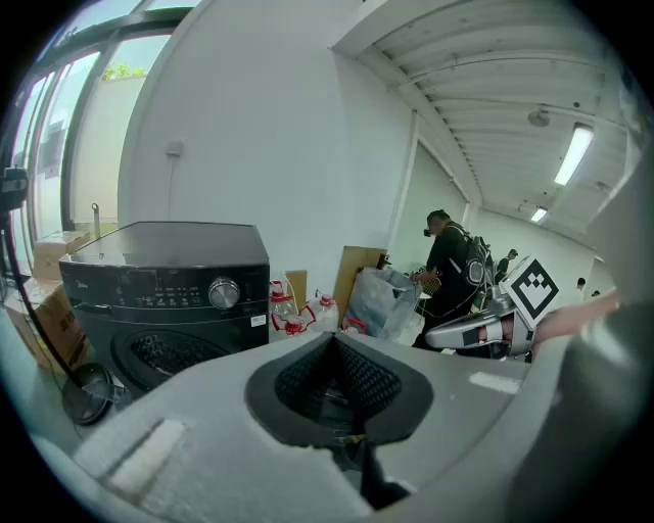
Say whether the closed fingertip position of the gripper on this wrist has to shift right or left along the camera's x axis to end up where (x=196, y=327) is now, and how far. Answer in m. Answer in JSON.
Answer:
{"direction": "left", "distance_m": 0.313}

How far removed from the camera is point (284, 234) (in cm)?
105.2

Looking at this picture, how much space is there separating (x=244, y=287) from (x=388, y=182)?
1.59 metres

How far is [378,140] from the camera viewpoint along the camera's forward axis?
118.1 centimetres

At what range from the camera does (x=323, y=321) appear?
3.149 feet

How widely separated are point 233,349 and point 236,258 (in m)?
0.27

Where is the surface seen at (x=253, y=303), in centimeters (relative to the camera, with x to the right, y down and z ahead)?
(-18.0, 11.0, 34.1)

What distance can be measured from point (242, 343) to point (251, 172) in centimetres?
91.4

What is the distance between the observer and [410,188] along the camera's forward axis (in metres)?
1.71

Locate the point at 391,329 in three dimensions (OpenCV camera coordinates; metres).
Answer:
(0.606, 0.689, 1.346)

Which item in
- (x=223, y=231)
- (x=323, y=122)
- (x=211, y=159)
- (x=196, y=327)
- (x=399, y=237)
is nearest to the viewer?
(x=196, y=327)

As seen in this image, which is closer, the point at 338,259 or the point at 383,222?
the point at 338,259

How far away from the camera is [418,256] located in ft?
7.90

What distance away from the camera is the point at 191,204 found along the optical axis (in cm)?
69.5

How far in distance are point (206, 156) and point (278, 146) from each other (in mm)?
437

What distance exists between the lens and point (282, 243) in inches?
42.04

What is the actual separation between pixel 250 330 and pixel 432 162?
2852mm

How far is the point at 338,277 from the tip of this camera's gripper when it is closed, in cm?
135.4

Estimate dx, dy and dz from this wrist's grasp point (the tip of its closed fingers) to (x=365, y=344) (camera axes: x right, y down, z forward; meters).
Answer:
(0.016, 0.003, -0.019)

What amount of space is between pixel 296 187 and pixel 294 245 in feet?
1.36

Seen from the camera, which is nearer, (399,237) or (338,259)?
(338,259)

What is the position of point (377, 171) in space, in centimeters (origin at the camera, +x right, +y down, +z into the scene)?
(45.4, -81.4, 129.2)

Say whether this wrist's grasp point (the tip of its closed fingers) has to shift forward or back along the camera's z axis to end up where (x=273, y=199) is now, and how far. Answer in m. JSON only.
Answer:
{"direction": "forward", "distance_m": 0.826}

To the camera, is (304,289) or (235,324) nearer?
(235,324)

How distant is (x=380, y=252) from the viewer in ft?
5.33

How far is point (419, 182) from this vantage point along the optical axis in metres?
1.79

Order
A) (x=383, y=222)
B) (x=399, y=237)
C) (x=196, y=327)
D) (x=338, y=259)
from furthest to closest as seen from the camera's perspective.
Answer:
(x=399, y=237) > (x=383, y=222) > (x=338, y=259) > (x=196, y=327)
